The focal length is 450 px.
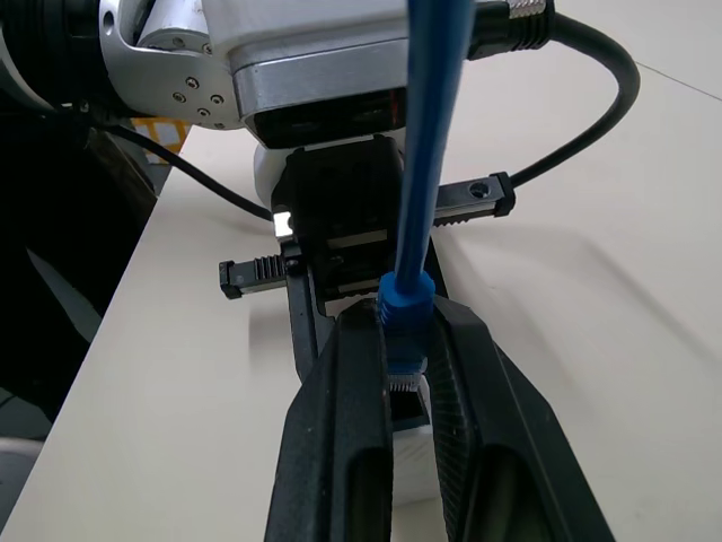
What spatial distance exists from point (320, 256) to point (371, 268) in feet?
0.055

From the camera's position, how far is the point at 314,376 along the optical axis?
70mm

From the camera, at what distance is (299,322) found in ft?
0.402

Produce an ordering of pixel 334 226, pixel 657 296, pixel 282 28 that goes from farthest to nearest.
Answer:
pixel 657 296, pixel 334 226, pixel 282 28

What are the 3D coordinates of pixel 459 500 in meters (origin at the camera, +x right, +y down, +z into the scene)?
(0.016, 0.034, 0.066)

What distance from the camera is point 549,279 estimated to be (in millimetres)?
191

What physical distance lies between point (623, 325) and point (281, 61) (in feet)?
0.523

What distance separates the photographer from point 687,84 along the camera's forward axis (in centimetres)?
31.6

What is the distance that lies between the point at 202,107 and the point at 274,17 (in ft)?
0.378

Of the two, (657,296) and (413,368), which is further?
(657,296)

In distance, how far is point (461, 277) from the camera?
0.642 feet

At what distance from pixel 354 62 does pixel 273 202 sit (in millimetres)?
68

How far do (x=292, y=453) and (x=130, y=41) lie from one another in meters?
0.169

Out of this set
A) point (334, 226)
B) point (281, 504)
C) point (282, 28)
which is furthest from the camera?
point (334, 226)

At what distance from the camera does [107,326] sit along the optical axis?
192mm

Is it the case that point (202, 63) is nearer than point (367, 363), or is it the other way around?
point (367, 363)

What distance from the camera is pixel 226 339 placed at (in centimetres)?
17.9

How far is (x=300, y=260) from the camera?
13.3cm

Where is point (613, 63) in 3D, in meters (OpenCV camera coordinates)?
(0.070, -0.056, 0.119)

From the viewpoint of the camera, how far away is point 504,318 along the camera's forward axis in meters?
0.179

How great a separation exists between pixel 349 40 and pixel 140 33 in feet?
0.402

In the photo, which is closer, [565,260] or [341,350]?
[341,350]

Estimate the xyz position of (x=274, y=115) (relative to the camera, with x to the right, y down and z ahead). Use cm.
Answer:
(-1.7, -3.2, 9.2)
